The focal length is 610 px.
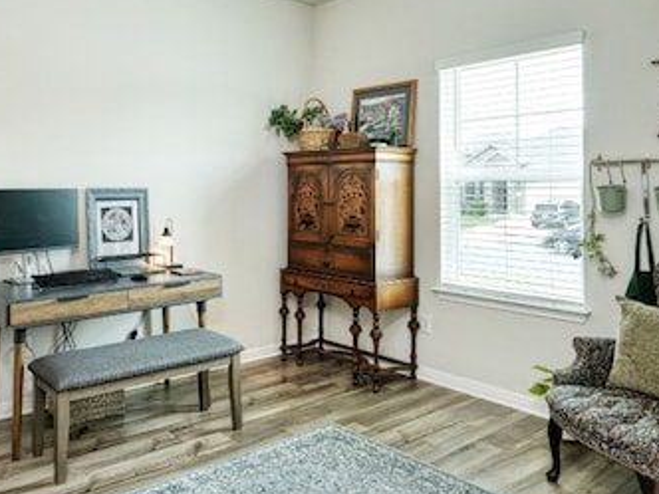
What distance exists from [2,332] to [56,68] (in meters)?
1.51

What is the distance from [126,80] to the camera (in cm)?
362

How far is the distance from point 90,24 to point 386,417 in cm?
283

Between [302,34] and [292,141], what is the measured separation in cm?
85

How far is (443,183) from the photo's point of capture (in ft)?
13.1

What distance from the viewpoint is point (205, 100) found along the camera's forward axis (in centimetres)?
406

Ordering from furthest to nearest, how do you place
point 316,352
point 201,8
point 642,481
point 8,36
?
point 316,352, point 201,8, point 8,36, point 642,481

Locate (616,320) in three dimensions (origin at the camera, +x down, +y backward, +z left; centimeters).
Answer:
(34, -330, -140)

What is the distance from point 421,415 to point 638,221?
59.2 inches

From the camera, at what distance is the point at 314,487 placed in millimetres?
2707

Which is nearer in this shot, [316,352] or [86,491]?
[86,491]

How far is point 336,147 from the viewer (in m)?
4.31

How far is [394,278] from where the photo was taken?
4.02 meters

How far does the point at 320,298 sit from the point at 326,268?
14.2 inches

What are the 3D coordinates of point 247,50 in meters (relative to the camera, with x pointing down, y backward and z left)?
(-1.42, -4.27, 0.60)

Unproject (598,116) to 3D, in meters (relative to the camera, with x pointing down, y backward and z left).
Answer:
(-0.69, -3.28, -1.37)

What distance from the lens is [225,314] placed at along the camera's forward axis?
430cm

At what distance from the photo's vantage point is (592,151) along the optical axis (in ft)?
10.9

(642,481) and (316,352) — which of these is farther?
(316,352)

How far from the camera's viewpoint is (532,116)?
3561mm

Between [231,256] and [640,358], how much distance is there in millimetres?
2561

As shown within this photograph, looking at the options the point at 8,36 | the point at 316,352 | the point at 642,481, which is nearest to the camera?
the point at 642,481

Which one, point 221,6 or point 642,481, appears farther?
point 221,6
